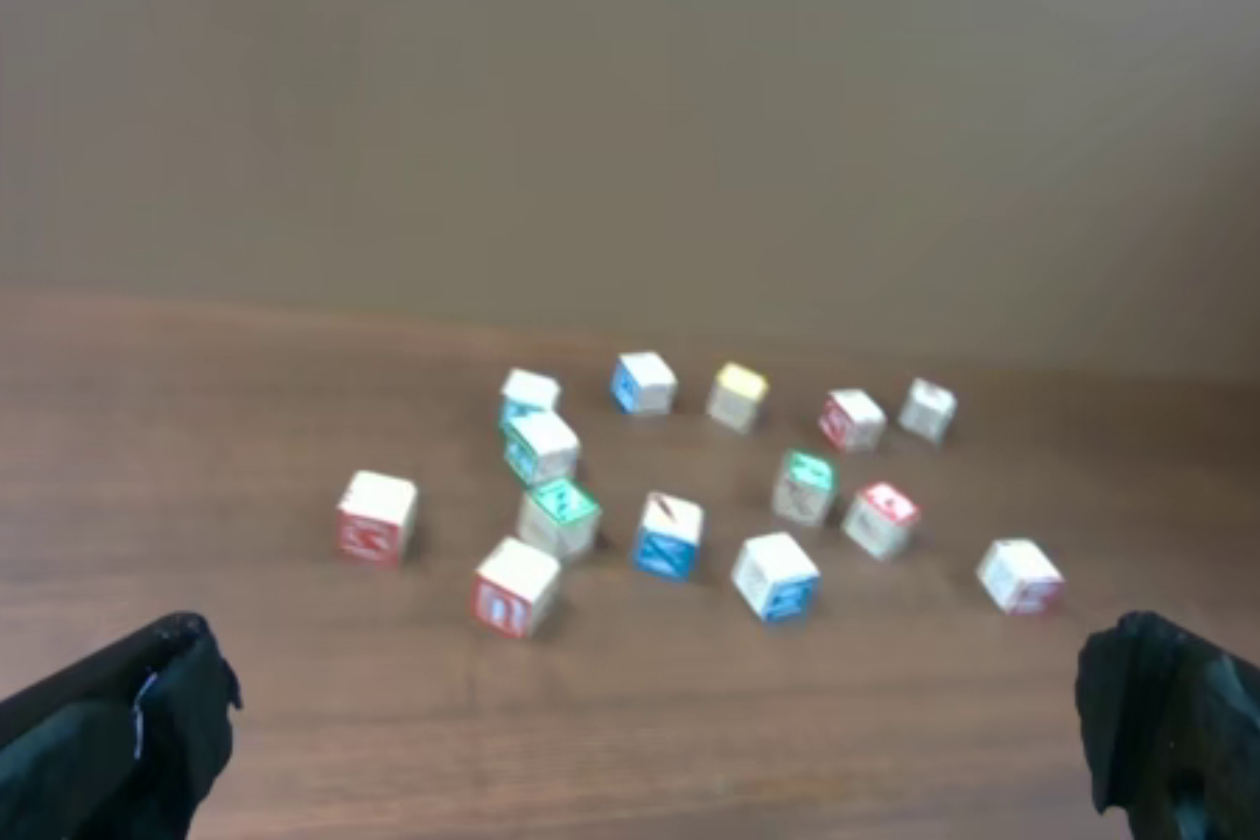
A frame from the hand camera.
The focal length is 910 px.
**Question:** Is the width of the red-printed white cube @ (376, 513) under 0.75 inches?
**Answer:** No.

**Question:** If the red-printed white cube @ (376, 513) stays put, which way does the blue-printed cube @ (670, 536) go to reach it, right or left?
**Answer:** Left.

